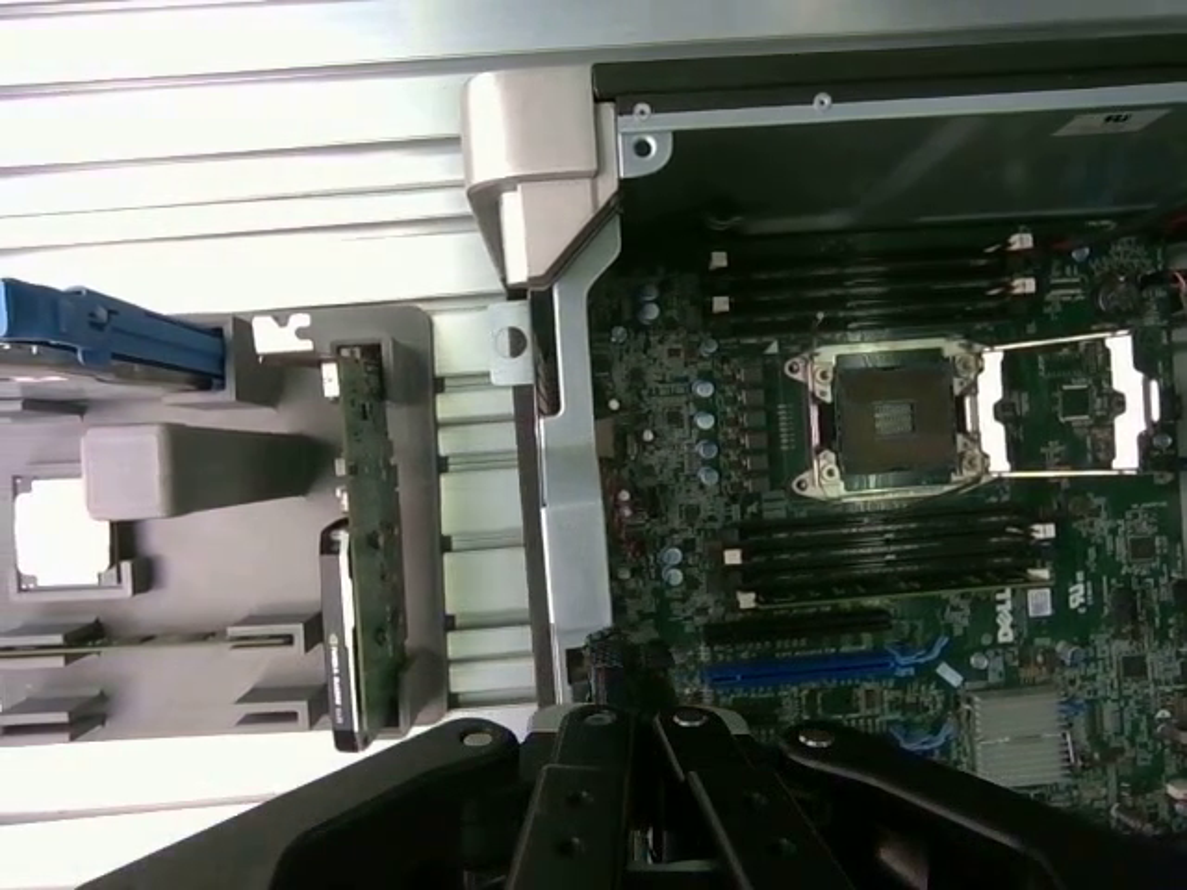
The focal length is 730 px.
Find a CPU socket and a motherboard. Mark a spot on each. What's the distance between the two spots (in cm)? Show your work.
CPU socket: pixel (887, 403), depth ≈ 34.8 cm
Motherboard: pixel (887, 453), depth ≈ 34.8 cm
Offset in the image plane ≈ 2.4 cm
Depth offset = 34.8 - 34.8 = 0.0 cm
Distance = √(offset in the image plane² + depth offset²) = √(2.4² + 0.0²) = 2.4 cm
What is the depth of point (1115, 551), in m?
0.355
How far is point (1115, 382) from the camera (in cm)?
30.7
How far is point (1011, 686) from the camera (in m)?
0.355
